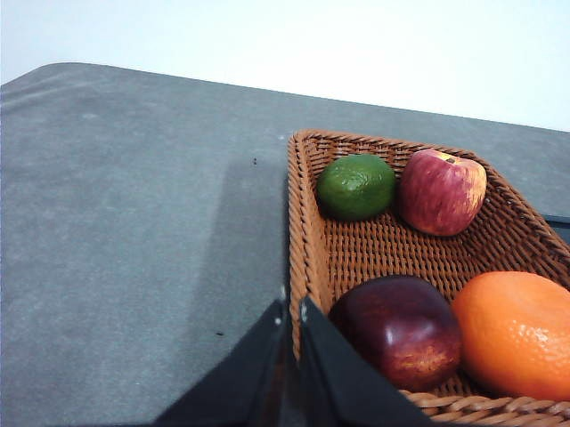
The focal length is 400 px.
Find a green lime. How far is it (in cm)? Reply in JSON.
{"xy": [356, 187], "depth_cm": 33.5}
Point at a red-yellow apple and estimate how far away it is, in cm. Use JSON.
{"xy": [441, 190], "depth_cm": 33.0}
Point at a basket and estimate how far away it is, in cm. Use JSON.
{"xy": [392, 253], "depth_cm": 33.8}
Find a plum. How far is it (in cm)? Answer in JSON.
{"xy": [401, 330], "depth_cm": 19.3}
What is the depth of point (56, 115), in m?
0.494
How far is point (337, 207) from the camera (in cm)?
34.1
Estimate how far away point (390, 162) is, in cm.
41.1
